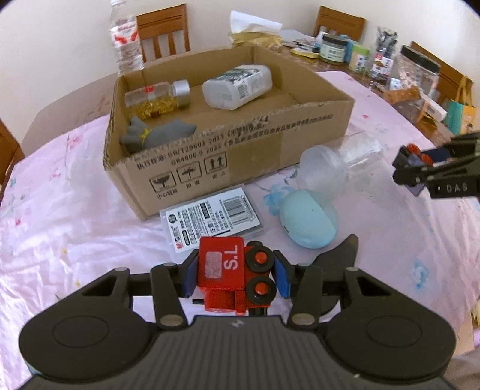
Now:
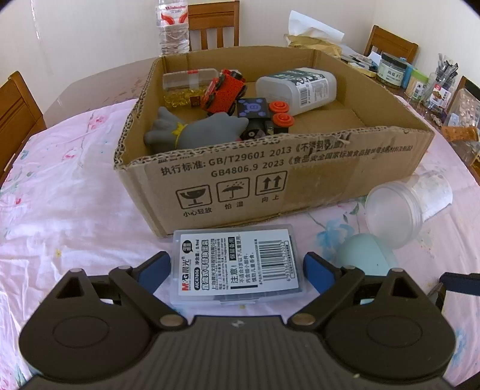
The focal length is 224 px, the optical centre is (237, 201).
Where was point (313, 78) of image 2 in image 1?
[249, 74]
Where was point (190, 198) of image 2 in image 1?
[160, 183]
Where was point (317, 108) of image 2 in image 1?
[257, 97]
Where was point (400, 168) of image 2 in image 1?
[327, 134]
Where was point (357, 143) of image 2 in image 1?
[276, 121]
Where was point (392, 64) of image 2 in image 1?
[333, 43]
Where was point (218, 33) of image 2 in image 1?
[169, 38]
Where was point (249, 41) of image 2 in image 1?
[199, 41]
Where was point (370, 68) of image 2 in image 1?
[313, 50]
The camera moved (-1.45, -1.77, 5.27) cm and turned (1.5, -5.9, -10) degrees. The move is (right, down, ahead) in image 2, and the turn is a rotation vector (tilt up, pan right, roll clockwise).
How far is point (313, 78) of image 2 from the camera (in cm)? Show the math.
In image 1: (249, 74)
Lens distortion: too large to triangulate
Depth: about 21.5 cm
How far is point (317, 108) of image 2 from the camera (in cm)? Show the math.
In image 1: (257, 97)
Lens distortion: too large to triangulate
Depth: about 25.1 cm
